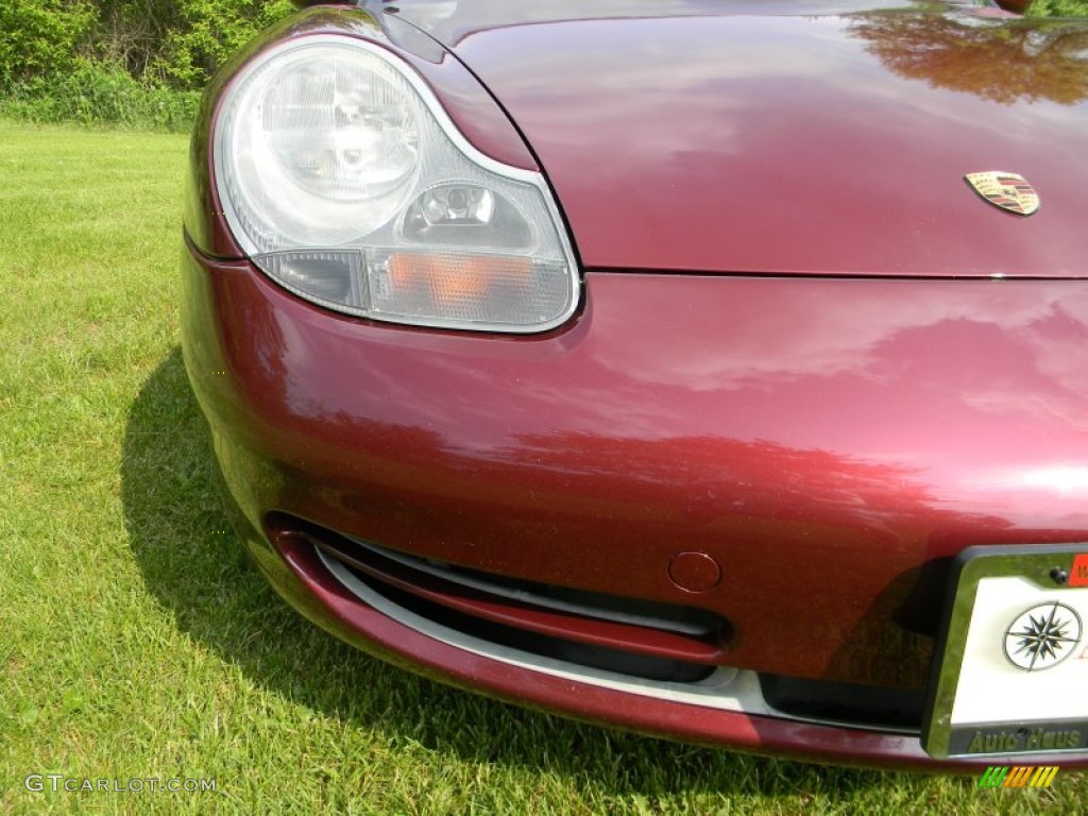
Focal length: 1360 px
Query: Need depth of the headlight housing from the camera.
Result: Approx. 4.5 ft
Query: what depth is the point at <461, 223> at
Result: Approx. 4.4 ft
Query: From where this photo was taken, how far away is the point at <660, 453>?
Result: Approx. 3.9 ft
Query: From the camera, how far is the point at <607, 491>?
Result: Approx. 3.9 ft
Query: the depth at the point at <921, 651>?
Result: Approx. 3.9 ft
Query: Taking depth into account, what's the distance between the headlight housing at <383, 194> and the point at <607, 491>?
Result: Approx. 1.3 ft
